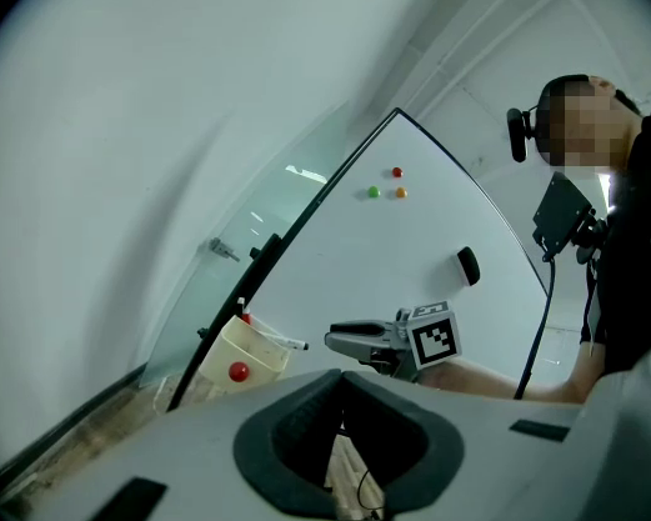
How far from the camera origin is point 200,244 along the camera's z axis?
0.910m

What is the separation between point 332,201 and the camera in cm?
42.1

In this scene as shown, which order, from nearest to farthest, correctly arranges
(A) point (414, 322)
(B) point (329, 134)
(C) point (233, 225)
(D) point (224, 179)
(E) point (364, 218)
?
(A) point (414, 322) → (E) point (364, 218) → (D) point (224, 179) → (C) point (233, 225) → (B) point (329, 134)

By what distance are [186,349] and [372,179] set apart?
1.476 m

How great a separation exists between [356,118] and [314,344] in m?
2.621

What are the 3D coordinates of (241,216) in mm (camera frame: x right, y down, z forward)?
(-507, -268, 1098)

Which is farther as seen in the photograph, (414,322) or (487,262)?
(487,262)

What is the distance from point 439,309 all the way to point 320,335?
24.7 cm

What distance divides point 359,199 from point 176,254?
82.6 centimetres

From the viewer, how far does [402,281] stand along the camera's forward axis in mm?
429

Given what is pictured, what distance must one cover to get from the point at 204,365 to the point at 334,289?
0.919 feet

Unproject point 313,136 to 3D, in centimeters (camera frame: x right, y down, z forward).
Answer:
(-10.4, -92.8, 129.2)

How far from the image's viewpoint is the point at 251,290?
0.365 m

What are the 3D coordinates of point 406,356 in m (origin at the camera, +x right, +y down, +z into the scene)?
(0.107, 0.128, 0.218)

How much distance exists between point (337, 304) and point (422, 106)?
2570 millimetres

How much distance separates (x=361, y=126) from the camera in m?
2.143

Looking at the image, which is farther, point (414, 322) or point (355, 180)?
point (355, 180)

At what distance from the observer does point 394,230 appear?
17.32 inches

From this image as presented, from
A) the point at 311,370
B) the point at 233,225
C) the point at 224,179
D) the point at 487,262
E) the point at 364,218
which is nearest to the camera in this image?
the point at 311,370

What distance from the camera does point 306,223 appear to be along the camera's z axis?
1.329ft

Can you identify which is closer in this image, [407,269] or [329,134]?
[407,269]

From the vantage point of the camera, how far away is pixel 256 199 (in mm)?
1145

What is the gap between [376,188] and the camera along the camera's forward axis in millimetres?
436
